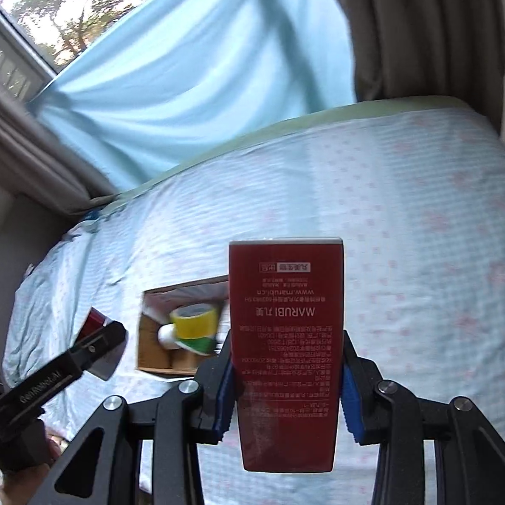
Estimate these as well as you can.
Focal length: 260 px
- To bring the jar to the middle of the view, should the viewport pan left or right?
- left
- If one sentence says the jar is not left of centre and another says the jar is not right of centre, which sentence is wrong, the first or the second?
- the first
